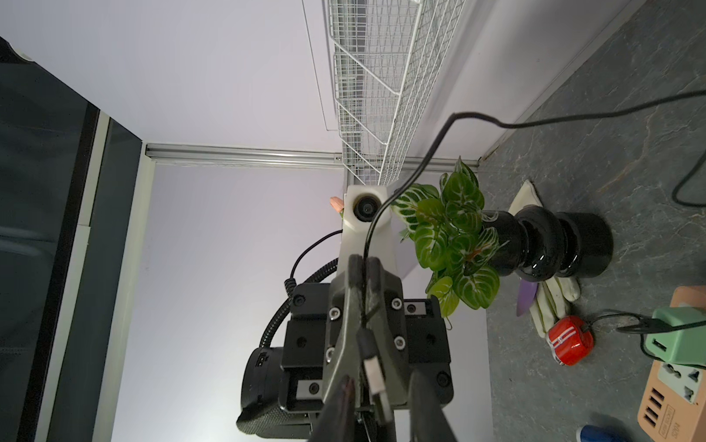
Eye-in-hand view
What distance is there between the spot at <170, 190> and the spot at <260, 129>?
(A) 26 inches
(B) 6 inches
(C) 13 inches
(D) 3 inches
(C)
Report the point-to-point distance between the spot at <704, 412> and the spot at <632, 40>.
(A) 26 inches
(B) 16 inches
(B)
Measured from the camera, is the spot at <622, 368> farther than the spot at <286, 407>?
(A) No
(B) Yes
(B)
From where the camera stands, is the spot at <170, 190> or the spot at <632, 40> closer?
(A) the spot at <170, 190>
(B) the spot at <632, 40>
(B)
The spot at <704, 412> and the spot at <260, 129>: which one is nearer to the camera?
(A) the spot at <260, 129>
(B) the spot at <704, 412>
(B)
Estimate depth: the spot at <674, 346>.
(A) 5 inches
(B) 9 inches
(B)
